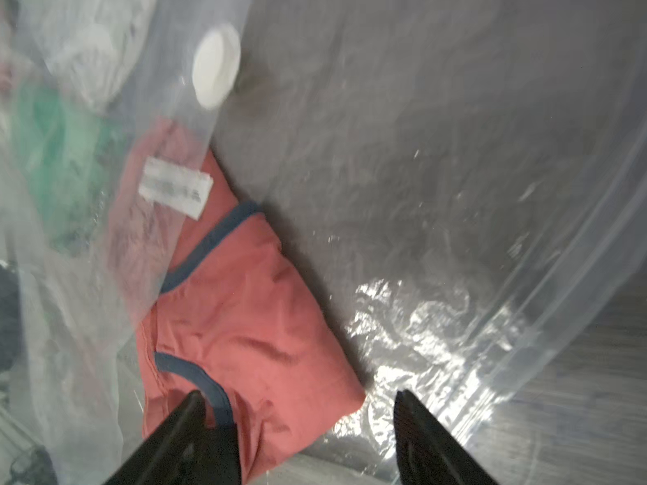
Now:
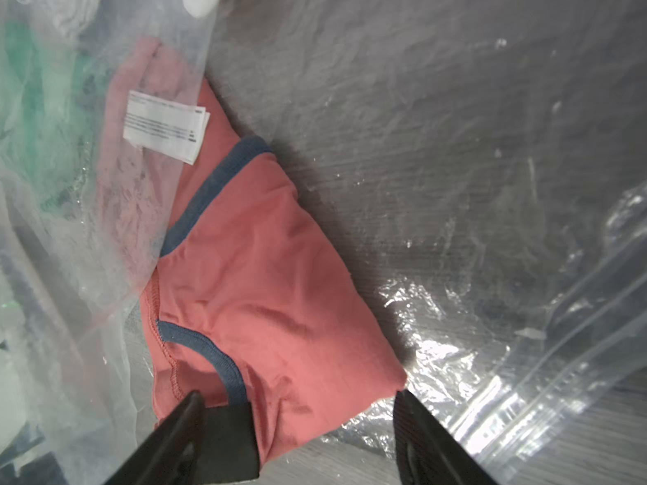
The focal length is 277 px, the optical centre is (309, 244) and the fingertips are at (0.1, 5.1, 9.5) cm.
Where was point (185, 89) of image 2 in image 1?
[193, 158]
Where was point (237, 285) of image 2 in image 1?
[229, 320]
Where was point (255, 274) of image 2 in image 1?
[245, 311]
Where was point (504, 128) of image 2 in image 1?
[428, 207]
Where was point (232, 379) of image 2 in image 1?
[220, 405]
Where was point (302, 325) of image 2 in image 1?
[282, 353]
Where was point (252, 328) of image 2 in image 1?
[240, 357]
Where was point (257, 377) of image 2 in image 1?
[243, 402]
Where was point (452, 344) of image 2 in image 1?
[400, 369]
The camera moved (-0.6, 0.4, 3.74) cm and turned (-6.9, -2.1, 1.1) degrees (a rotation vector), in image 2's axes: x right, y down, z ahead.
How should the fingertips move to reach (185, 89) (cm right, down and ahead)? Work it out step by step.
Same point in image 1: (193, 158)
Lens distortion: small, but non-square pixels can throw off triangulation
Estimated depth ≈ 17.6 cm
Right of the camera ≈ -7.9 cm
Down from the camera ≈ -9.2 cm
Offset = (right, down, depth) - fingertips = (-7.9, -9.2, 17.6) - (0.1, 5.1, 9.5) = (-8.0, -14.3, 8.1) cm
Is that point where the fingertips would close? no
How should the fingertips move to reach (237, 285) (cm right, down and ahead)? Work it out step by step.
Same point in image 1: (229, 320)
Lens distortion: small
Corrected for the turn = (229, 320) rotated by (6.9, 2.1, -1.1) degrees = (243, 286)
Parallax in x = 243 - 237 = 6 px, too small to triangulate
Estimated depth ≈ 16.0 cm
Right of the camera ≈ -4.2 cm
Down from the camera ≈ 2.2 cm
Offset = (right, down, depth) - fingertips = (-4.2, 2.2, 16.0) - (0.1, 5.1, 9.5) = (-4.3, -2.9, 6.5) cm
Is that point where the fingertips would close? no
